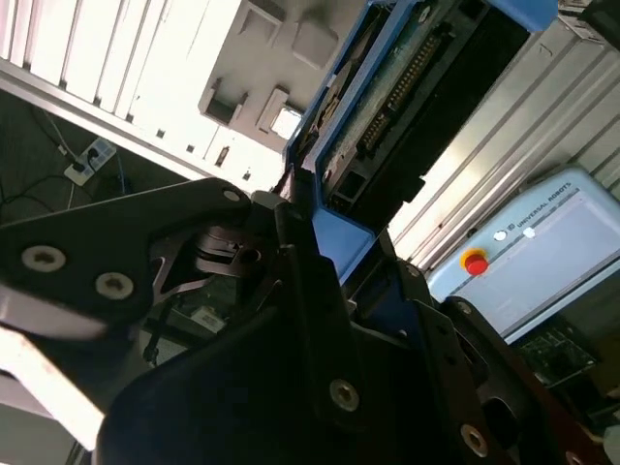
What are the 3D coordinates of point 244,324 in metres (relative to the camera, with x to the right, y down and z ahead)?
(-0.013, 0.019, 0.079)

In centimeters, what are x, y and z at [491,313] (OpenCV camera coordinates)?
(29.4, 13.5, 61.4)

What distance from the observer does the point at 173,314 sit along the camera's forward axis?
1.79 m

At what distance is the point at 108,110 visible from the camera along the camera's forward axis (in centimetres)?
46.7

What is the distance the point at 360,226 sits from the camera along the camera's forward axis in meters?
0.13

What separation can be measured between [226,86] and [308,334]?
422mm

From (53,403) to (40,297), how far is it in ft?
0.06

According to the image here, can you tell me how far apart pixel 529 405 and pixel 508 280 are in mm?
540

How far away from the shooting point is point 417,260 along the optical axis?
596 millimetres

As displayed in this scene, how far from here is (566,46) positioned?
42.5 centimetres

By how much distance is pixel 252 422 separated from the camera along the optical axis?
2.42 inches

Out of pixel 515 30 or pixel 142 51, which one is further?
pixel 142 51

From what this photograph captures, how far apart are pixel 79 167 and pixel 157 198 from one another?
60.39 inches

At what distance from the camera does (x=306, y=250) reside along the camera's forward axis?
99mm

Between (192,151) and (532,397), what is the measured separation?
47.6 cm

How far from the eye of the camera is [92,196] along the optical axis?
146.1 cm

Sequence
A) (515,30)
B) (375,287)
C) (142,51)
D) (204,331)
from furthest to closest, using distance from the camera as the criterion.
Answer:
(204,331)
(142,51)
(375,287)
(515,30)

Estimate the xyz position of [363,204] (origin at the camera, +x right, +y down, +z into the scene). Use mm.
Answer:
(18, -8, 127)

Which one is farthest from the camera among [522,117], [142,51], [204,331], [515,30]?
[204,331]

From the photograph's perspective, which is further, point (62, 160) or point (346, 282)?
point (62, 160)

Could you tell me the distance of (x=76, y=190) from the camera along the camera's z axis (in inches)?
57.11

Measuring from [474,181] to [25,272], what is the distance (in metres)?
0.54

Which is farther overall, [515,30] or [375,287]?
[375,287]
